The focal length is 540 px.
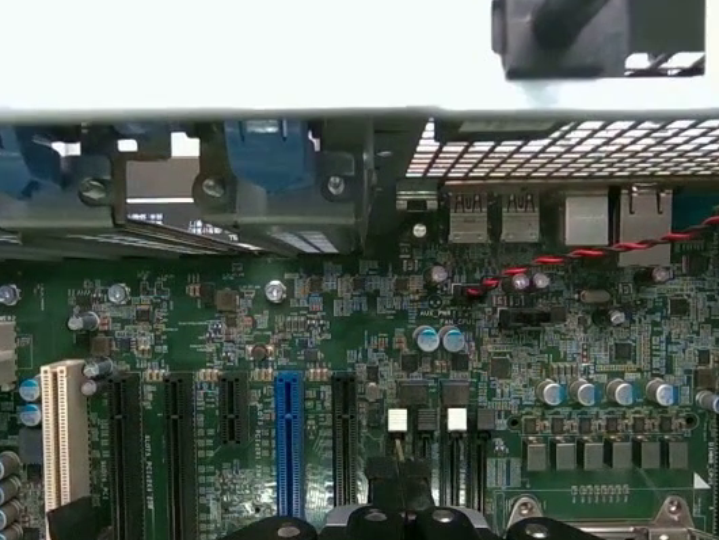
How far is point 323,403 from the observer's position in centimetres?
19.8

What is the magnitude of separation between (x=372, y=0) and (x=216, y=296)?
16.3cm

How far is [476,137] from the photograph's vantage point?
0.073 metres

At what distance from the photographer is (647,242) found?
0.139 metres

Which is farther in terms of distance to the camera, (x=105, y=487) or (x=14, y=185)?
(x=105, y=487)

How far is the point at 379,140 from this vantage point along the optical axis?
11.7 centimetres

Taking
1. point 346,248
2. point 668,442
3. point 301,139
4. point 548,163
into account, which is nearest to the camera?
point 301,139

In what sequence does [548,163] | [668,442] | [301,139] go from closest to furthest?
[301,139]
[548,163]
[668,442]

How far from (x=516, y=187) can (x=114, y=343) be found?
0.506 feet

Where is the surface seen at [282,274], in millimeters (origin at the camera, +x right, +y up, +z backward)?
(-28, -2, -199)

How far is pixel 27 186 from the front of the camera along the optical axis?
82 millimetres

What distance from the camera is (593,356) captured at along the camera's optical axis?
197mm

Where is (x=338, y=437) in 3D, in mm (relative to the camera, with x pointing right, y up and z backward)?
(-8, -61, -193)

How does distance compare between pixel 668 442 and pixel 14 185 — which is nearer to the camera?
pixel 14 185

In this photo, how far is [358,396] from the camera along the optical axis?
19.8cm

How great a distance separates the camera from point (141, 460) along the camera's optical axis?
197mm

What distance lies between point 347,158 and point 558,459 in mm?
154

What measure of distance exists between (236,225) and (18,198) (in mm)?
34

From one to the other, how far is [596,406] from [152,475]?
0.169m

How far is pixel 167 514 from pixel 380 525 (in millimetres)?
129

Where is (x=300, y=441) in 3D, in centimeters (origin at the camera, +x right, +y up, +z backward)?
(-2.2, -6.3, -19.2)

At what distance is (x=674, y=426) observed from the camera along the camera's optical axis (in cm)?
19.6

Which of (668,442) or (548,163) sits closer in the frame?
(548,163)
